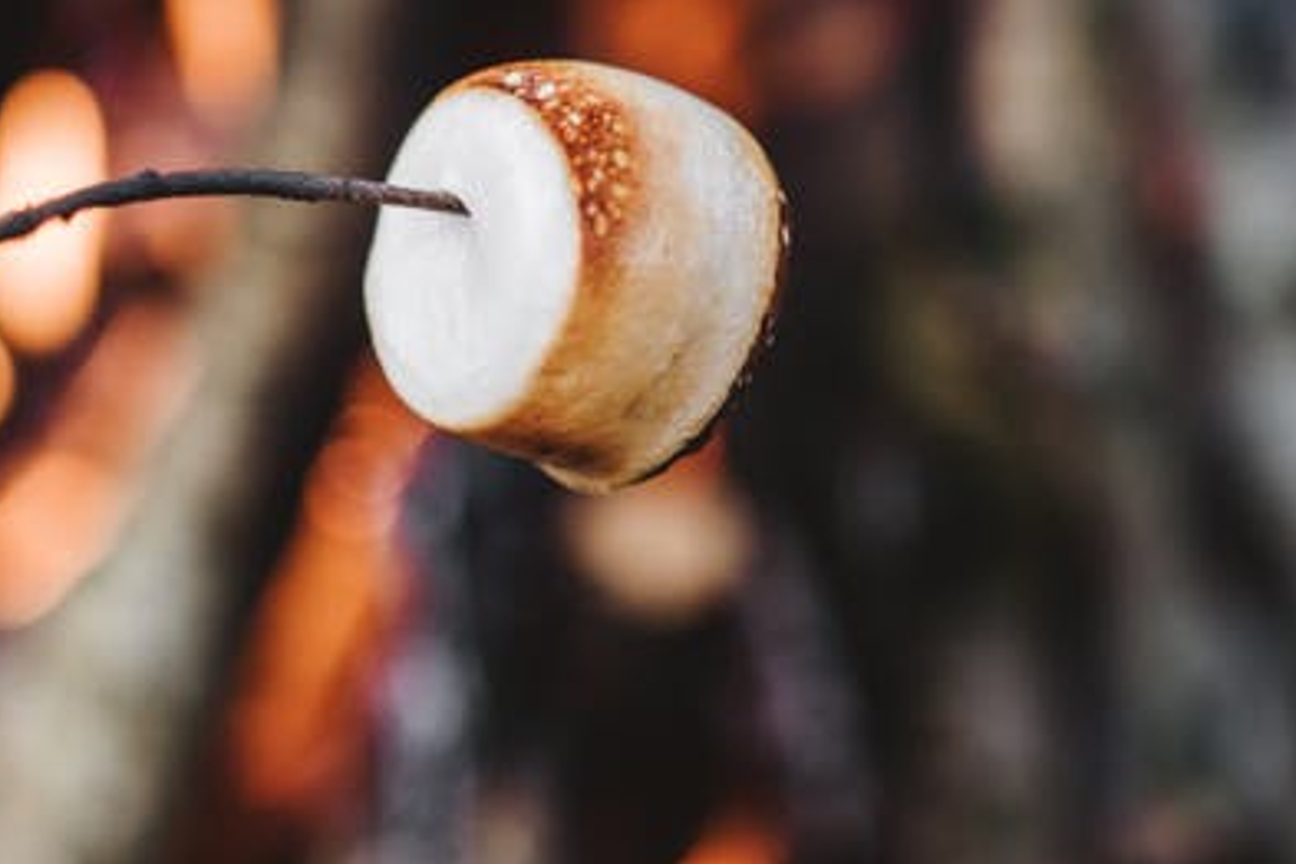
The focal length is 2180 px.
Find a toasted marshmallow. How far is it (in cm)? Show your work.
Location: (578, 268)
Edges: (519, 453), (638, 74)
Span in pixels = sqrt((638 - 519)^2 + (453 - 74)^2) = 397 px
Real span ≈ 2.7 cm
Depth = focal length * real span / span in pixels = 2180 * 2.7 / 397 = 14.8 cm
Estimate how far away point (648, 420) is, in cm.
15.3
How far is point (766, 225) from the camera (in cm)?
15.4
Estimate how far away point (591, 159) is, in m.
0.14
